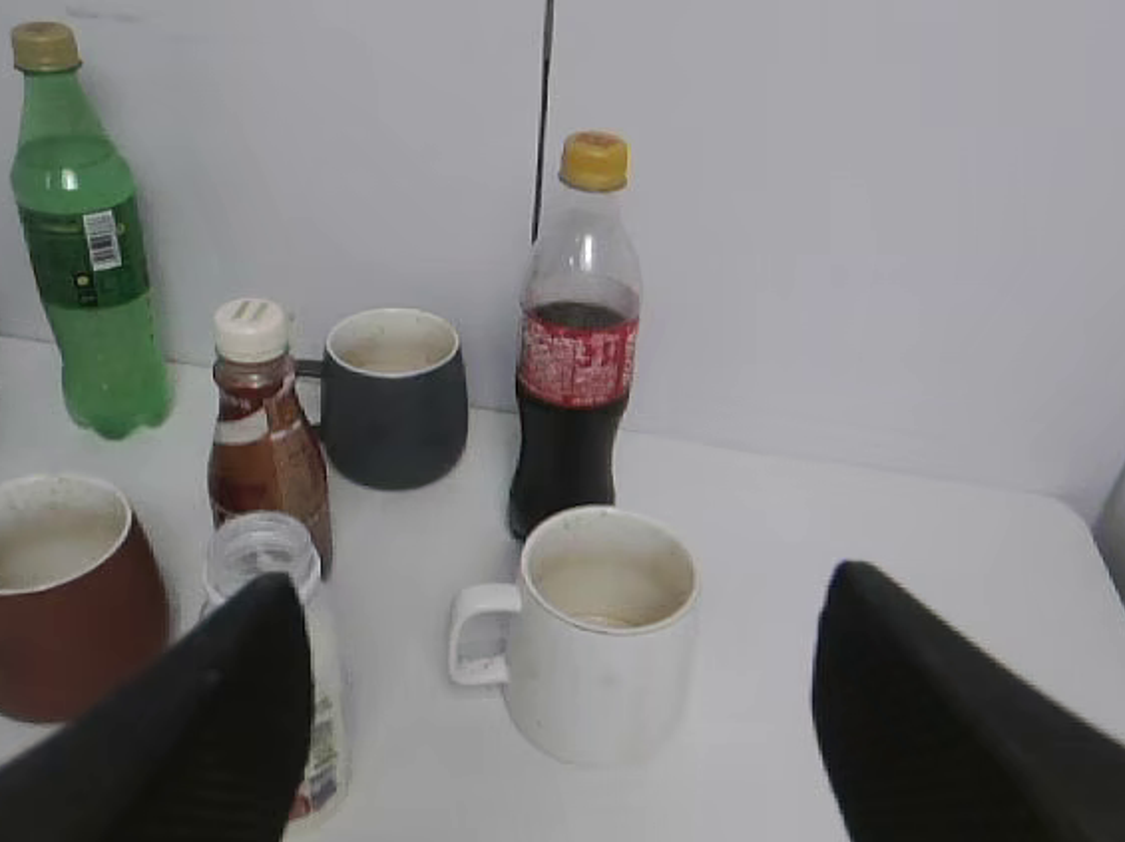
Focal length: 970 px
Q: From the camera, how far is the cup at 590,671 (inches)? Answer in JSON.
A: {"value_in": 16.1}
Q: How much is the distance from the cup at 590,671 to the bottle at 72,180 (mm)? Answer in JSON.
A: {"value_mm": 375}
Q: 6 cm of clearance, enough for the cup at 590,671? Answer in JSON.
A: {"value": false}
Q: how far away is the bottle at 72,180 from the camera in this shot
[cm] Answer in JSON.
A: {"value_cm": 51.9}
